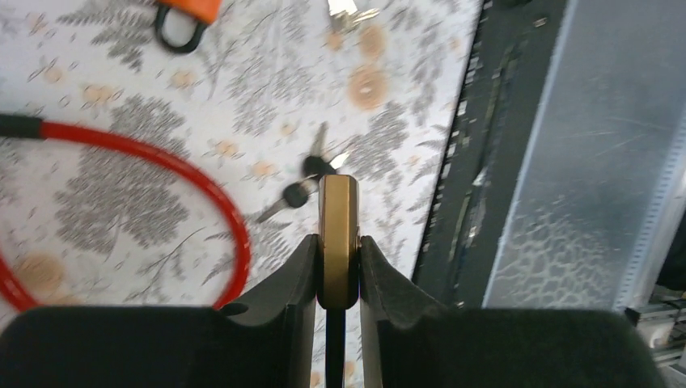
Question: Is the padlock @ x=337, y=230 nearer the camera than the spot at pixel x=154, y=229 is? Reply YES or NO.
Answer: YES

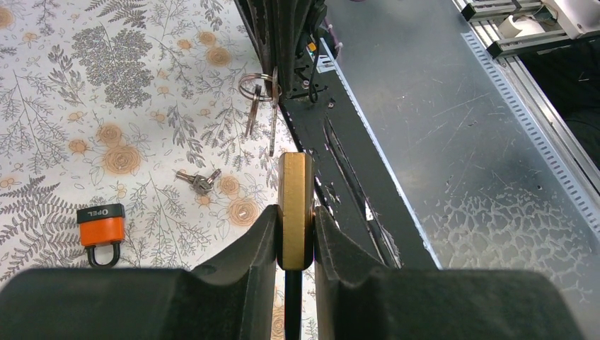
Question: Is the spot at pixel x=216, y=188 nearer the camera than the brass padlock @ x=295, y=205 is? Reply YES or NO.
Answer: NO

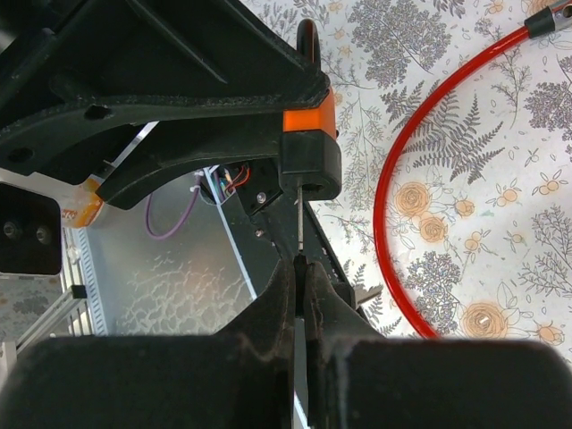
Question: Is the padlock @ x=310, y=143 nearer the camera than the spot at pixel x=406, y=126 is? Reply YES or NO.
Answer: YES

